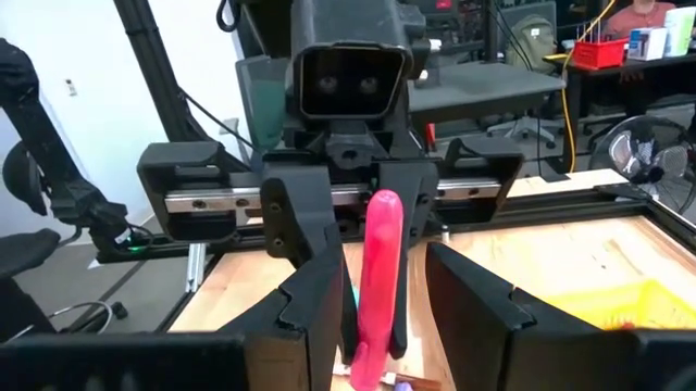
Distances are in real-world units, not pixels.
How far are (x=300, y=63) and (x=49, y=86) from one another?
339.5 cm

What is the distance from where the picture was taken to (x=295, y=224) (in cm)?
14.8

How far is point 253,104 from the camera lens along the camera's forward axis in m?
2.599

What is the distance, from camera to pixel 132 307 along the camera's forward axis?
6.355 ft

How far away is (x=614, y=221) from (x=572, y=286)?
0.620ft

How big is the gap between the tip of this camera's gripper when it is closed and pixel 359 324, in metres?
0.024

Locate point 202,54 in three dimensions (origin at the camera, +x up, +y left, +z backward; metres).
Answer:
(1.131, 1.231, -2.811)

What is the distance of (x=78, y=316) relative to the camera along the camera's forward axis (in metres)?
1.830

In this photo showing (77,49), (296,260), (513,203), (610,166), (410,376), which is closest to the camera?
(296,260)

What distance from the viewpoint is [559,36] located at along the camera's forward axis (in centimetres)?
321.7

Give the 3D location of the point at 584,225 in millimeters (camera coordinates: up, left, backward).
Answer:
(-50, -370, -561)

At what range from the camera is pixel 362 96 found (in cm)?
16.4

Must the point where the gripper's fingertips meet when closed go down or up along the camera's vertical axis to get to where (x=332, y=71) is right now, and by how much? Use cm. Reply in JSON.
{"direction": "up", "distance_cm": 7.1}

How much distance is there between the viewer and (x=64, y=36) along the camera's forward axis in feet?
8.374

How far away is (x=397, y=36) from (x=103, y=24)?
3.409m

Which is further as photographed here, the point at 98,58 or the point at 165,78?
the point at 98,58

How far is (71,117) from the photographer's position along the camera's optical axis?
8.803 ft

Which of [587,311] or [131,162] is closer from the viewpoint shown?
[587,311]

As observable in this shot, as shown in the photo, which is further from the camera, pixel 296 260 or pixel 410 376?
pixel 410 376

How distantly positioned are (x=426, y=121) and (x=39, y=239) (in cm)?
166.8

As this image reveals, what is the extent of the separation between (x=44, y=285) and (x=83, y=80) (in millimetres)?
1528

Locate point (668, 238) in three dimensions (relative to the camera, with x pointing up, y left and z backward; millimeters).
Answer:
(-63, -449, -497)

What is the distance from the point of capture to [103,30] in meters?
2.663

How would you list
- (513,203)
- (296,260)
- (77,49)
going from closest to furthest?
1. (296,260)
2. (513,203)
3. (77,49)

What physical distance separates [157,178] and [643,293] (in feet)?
1.491

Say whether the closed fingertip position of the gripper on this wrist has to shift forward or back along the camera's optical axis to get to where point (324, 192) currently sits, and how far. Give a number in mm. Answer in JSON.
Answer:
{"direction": "forward", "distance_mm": 43}

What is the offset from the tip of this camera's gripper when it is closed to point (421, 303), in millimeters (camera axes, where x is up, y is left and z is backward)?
(-127, -78, -359)
